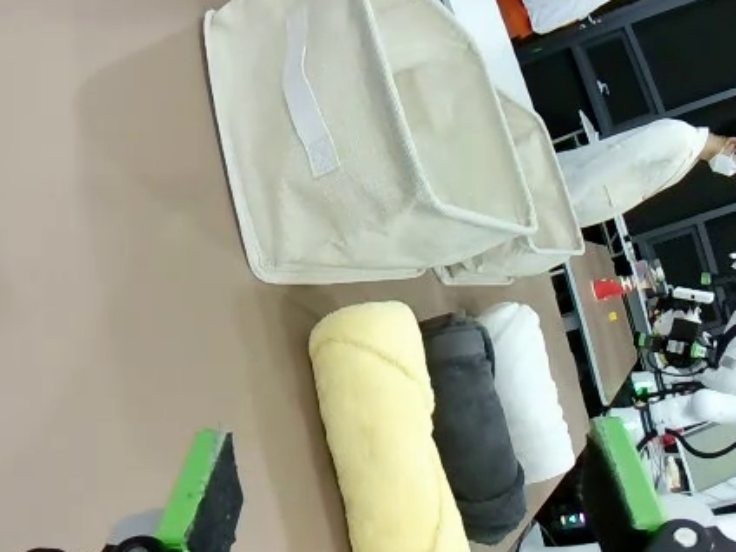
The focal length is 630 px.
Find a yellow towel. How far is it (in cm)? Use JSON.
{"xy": [408, 540], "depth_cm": 38.5}
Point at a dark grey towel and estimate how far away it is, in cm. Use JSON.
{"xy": [469, 424], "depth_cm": 52.7}
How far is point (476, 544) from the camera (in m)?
0.587
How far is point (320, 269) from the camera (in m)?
0.459
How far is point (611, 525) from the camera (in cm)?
11.3
